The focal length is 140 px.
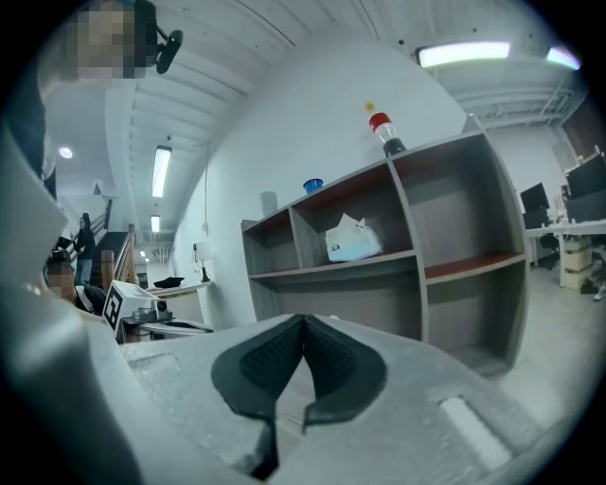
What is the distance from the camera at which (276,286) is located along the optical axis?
0.685 metres

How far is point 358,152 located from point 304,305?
63.5cm

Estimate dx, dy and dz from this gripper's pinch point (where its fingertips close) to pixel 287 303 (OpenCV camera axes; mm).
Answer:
(-74, 234, 535)

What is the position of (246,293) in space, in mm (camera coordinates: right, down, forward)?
(-376, 326, 863)

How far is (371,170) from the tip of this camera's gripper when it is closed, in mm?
346

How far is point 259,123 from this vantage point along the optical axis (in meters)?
0.810

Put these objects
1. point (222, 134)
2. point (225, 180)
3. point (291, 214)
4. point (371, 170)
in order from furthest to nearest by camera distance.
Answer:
1. point (222, 134)
2. point (225, 180)
3. point (291, 214)
4. point (371, 170)

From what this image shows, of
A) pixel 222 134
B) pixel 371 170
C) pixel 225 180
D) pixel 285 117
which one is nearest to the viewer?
pixel 371 170

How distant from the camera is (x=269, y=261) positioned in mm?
709

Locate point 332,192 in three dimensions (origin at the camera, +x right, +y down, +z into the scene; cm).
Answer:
(8.4, -14.9, 40.4)

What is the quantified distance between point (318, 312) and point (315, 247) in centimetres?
26.5

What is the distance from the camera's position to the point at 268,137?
740 millimetres

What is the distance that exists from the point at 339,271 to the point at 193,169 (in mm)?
2819

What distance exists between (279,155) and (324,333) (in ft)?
2.628

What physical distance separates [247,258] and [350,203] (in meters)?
0.491

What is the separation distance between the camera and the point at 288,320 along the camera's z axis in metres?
0.102

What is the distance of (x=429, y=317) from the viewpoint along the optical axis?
12.14 inches

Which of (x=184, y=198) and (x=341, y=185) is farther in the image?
(x=184, y=198)

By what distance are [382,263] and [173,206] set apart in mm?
4062

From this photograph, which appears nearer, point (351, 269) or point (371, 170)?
point (371, 170)

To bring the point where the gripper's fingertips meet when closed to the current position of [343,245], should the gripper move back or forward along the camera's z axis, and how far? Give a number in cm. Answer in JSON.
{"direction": "forward", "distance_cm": 26.8}

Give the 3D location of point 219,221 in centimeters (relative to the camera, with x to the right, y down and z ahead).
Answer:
(-74.7, -19.1, 113.4)

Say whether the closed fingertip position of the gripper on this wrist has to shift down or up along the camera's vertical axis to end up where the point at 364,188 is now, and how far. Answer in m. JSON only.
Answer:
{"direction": "up", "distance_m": 0.219}

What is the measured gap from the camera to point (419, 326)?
323 millimetres

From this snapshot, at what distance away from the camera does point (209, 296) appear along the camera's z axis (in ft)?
4.418

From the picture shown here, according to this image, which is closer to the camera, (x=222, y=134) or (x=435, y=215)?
(x=435, y=215)

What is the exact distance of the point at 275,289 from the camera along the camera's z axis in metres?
0.690
